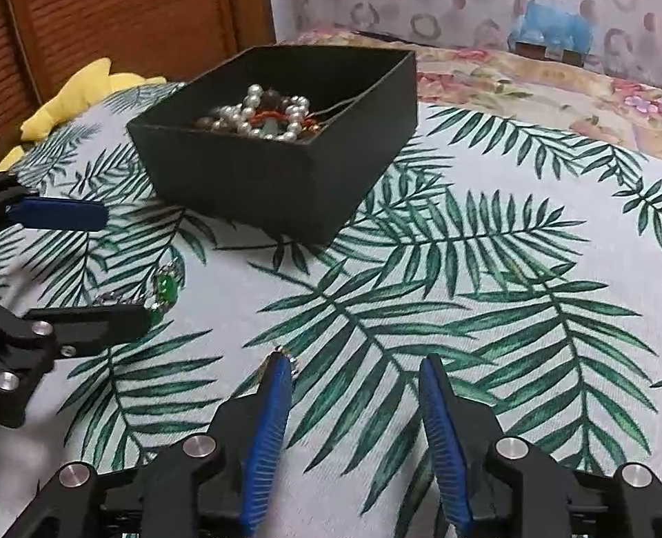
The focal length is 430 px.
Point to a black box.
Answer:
[261,183]

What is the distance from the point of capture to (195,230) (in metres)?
0.228

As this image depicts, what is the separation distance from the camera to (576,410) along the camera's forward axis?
0.127 m

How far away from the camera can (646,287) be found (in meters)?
0.156

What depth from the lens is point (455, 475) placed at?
73mm

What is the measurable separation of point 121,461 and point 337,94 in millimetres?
250

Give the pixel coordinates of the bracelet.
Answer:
(165, 290)

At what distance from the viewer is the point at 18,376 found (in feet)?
0.344

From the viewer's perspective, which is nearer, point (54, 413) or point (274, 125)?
point (54, 413)

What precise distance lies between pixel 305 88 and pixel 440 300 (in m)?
0.190

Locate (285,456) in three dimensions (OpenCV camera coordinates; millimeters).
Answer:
(-16, 64, 134)

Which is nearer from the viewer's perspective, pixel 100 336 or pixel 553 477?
pixel 553 477

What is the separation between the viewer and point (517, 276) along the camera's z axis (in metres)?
0.174

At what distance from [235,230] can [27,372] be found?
133 millimetres

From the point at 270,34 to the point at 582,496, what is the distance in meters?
2.551

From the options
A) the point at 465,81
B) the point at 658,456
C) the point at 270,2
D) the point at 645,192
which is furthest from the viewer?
the point at 270,2

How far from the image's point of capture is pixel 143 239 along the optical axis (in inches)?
9.03

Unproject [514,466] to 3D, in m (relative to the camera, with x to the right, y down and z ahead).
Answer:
(0.034, 0.038, 0.069)

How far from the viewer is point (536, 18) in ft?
4.955
